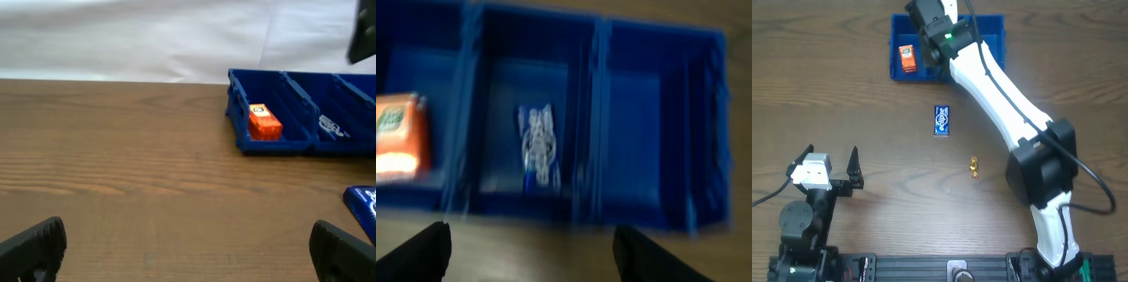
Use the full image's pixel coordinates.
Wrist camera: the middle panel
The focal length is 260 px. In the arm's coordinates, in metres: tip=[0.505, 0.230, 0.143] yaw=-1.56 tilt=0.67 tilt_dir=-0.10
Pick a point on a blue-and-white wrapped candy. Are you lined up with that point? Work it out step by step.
Blue-and-white wrapped candy: at (540, 148)
Where the gripper would land if lowered vertically: (523, 203)
Gap right in the image: about 0.014 m
Gap up in the image: about 0.049 m
Image right, in the arm's axes = (cos(yaw), sin(yaw)) = (cos(-1.56), sin(-1.56)) = (0.011, -1.000)
Image up, in the arm's axes = (-sin(yaw), cos(yaw)) = (1.000, 0.011)
Move = gap right * image right + gap up * image up = 0.014 * (0.011, -1.000) + 0.049 * (1.000, 0.011) = (0.049, -0.013) m
Target = tip + move = (0.505, 0.230) + (0.049, -0.013) = (0.554, 0.217) m
Distance to move = sqrt(0.049^2 + (-0.013)^2) = 0.051 m
Lined up (within 0.02 m)? 0.051 >= 0.02, so no
